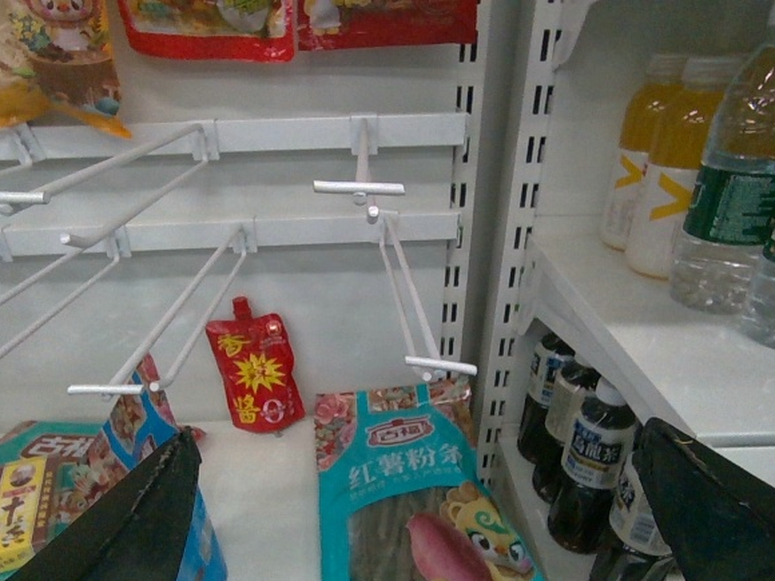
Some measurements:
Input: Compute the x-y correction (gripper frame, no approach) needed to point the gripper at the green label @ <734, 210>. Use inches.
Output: To line the gripper up with the green label @ <734, 210> in its own frame, it should move 10.4 in to the right and 2.0 in down.
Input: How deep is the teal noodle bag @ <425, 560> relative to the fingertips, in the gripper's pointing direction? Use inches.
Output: Approx. 8.7 in.
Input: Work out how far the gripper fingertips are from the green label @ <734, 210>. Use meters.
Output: 0.408 m away.
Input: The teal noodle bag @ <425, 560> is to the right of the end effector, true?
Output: yep
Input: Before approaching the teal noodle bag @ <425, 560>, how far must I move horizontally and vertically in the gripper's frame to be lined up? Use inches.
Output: Move the gripper 1.7 in to the right and 13.0 in down.
